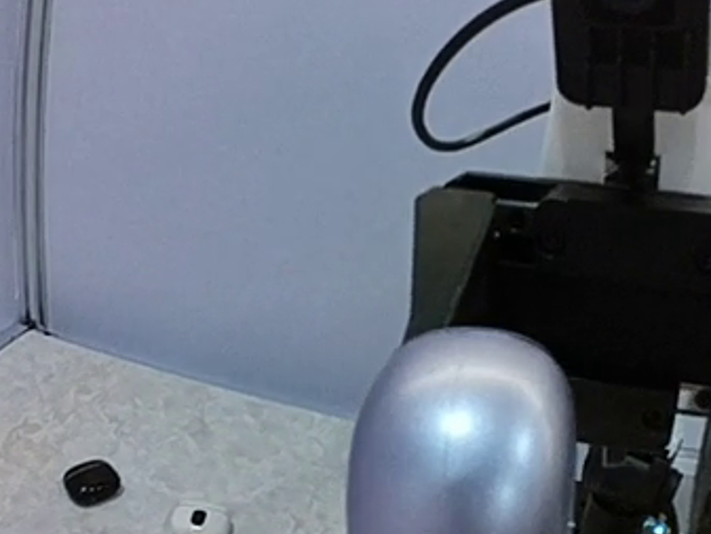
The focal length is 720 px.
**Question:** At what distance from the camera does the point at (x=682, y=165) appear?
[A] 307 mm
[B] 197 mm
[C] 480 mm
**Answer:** B

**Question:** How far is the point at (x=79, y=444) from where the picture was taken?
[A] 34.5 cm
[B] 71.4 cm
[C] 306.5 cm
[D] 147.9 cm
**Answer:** B

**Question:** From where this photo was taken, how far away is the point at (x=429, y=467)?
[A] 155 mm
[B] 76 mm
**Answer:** B

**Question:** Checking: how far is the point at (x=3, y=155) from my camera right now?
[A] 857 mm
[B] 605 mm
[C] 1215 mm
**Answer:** A

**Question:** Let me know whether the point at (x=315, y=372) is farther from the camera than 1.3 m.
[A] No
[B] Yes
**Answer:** A

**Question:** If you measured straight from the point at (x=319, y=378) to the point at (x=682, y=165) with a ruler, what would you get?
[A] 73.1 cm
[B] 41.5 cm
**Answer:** A

